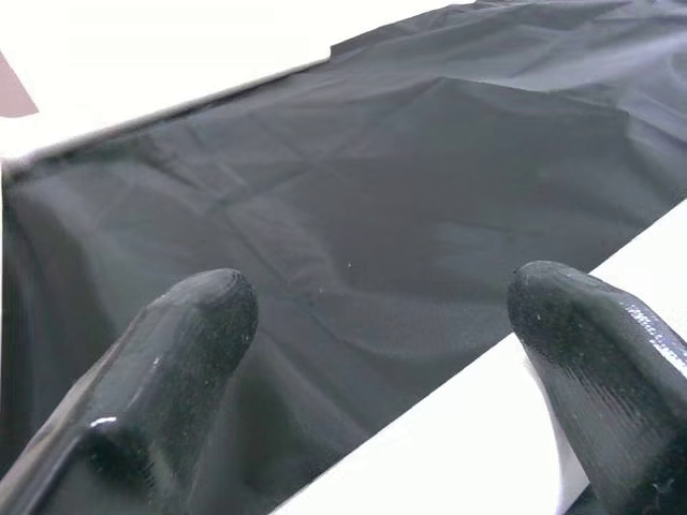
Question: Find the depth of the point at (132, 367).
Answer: around 0.061 m

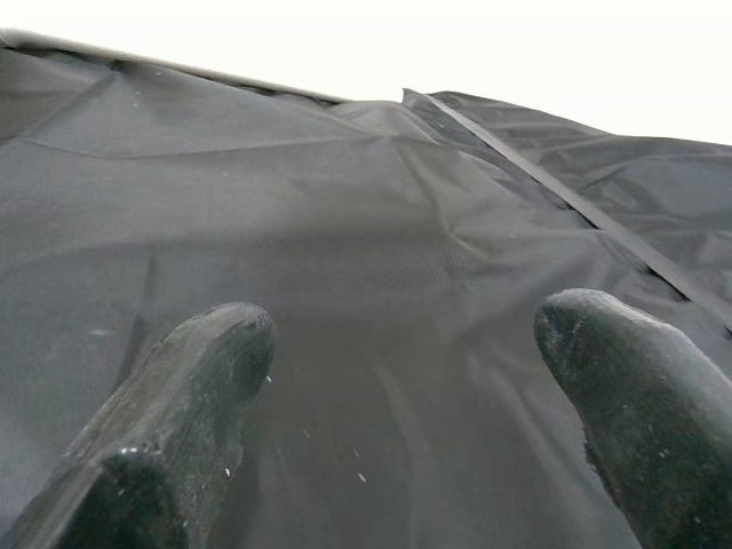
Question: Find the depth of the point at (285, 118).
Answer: around 0.333 m

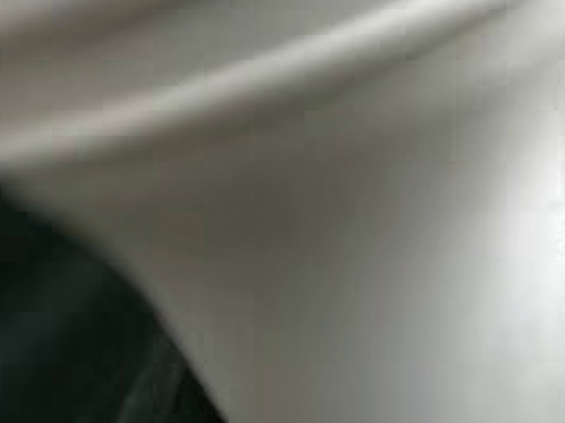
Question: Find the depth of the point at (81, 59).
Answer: around 0.067 m

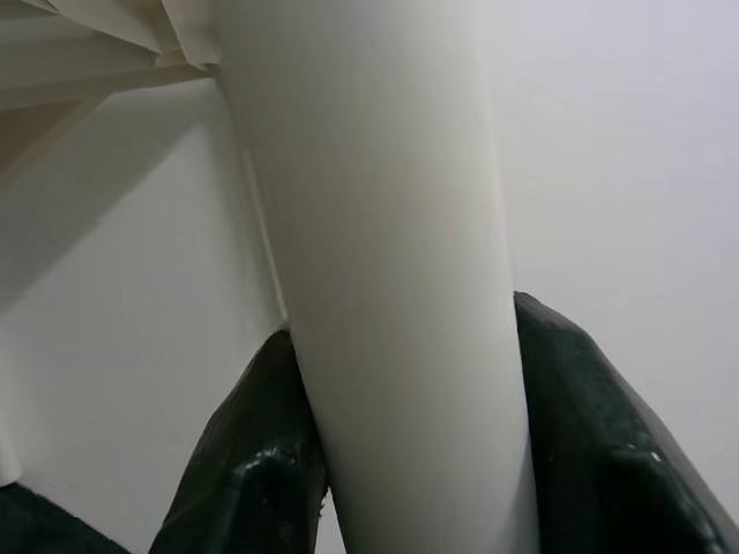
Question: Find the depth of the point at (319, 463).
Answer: around 0.067 m

